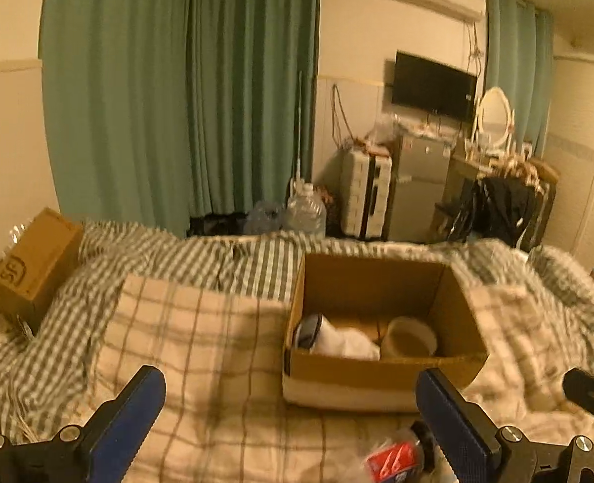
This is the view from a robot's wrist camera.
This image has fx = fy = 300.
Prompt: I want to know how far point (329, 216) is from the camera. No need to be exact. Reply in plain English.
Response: Approximately 2196mm.

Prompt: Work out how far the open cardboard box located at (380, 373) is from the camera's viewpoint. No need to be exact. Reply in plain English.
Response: Estimated at 267mm.

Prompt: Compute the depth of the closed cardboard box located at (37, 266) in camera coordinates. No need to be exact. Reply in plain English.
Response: Estimated at 383mm.

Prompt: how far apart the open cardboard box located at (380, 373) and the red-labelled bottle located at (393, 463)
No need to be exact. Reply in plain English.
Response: Best guess: 94mm.

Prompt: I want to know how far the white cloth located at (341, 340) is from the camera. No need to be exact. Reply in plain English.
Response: Roughly 309mm from the viewpoint.

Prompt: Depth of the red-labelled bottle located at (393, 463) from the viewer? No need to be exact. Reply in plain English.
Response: About 222mm.

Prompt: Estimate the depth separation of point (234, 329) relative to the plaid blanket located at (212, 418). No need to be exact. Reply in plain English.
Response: Estimated 111mm.

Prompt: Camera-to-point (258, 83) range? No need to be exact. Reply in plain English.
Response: About 2039mm from the camera.

